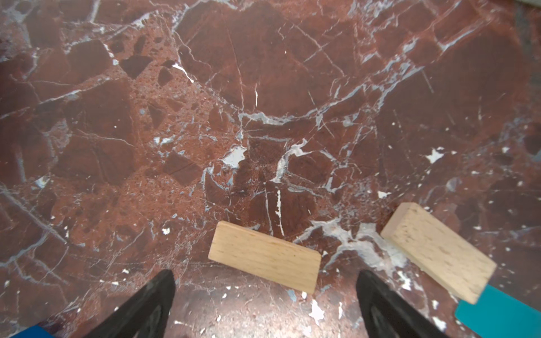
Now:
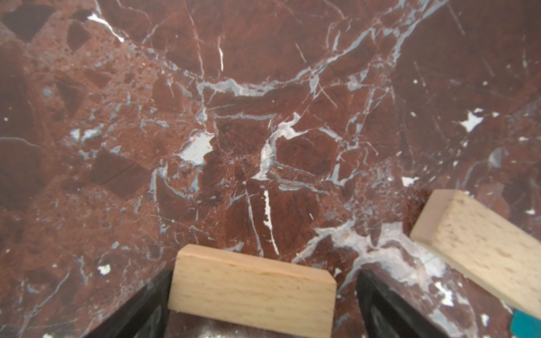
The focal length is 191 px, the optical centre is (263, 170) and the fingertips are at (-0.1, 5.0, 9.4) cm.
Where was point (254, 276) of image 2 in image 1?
[266, 244]
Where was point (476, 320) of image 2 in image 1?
[428, 304]
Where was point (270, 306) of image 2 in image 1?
[274, 265]
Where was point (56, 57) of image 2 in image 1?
[150, 89]
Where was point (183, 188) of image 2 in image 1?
[223, 182]
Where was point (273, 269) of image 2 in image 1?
[279, 241]
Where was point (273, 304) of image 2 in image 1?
[277, 264]
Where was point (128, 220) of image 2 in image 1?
[185, 200]
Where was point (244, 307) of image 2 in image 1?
[257, 263]
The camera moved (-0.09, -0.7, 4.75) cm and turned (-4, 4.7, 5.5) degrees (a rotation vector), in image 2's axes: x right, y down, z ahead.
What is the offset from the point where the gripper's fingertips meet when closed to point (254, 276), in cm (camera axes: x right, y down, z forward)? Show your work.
In image 1: (266, 244)
Lens distortion: small
Without the rotation = (266, 244) rotated by (4, -4.7, -5.5) degrees = (257, 229)
Shift in y = 229 - 276 = -47 px
Pixels from centre = 229 - 170 = 59 px
Depth = (focal length * move down - pixels from centre * move ahead) / shift = (191 * (-0.7) - 59 * 4.75) / (-47) = (-133.7 - 280.25) / (-47) = -413.95 / (-47) = 8.8 cm
Right of the camera ~ -0.4 cm
Down from the camera ~ 4.6 cm
From the fingertips = (right, down, depth) - fingertips = (-0.4, 4.6, 8.8) - (-0.1, 5.0, 9.4) = (-0.3, -0.4, -0.6) cm
If I closed now, would that point be between the fingertips? yes
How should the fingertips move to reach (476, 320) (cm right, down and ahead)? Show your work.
In image 1: (428, 304)
Lens distortion: small
Without the rotation = (428, 304) rotated by (4, -4.7, -5.5) degrees = (407, 264)
Shift in x = 407 - 476 = -69 px
Pixels from centre = 407 - 263 = 144 px
Depth = (focal length * move right - pixels from centre * move ahead) / shift = (191 * (-0.09) - 144 * 4.75) / (-69) = (-17.19 - 684) / (-69) = -701.19 / (-69) = 10.2 cm
Right of the camera ~ 11.4 cm
Down from the camera ~ 7.5 cm
From the fingertips = (right, down, depth) - fingertips = (11.4, 7.5, 10.2) - (-0.1, 5.0, 9.4) = (11.5, 2.5, 0.8) cm
If I closed now, would that point be between the fingertips? no
